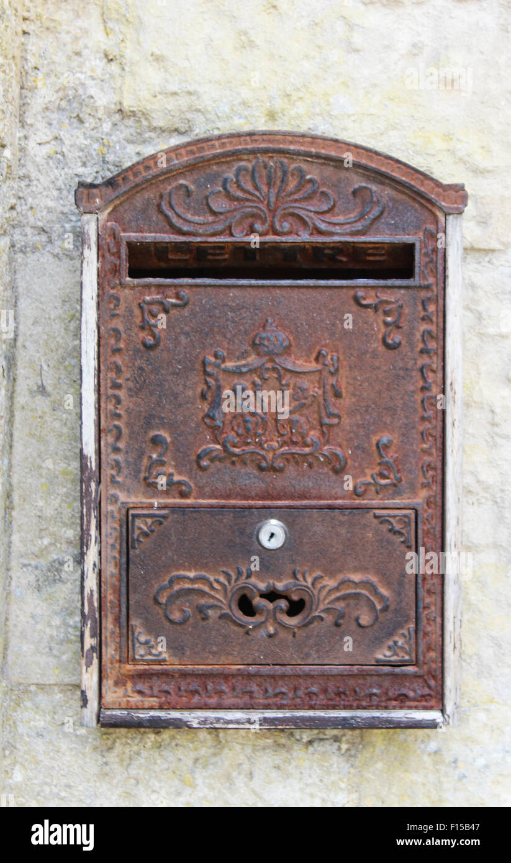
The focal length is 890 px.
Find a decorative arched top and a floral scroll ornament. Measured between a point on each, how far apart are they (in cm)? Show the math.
Decorative arched top: pixel (269, 186), depth ≈ 62.0 cm
Floral scroll ornament: pixel (269, 601), depth ≈ 63.3 cm
Gap in the image plane ≈ 29.0 cm
Depth gap = 63.3 - 62.0 = 1.3 cm
Distance = √(gap in the image plane² + depth gap²) = √(29.0² + 1.3²) = 29.0 cm
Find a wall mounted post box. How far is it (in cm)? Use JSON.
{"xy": [270, 438], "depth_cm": 62.5}
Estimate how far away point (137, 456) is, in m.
0.63
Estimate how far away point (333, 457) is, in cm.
62.6
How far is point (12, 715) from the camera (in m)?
0.70
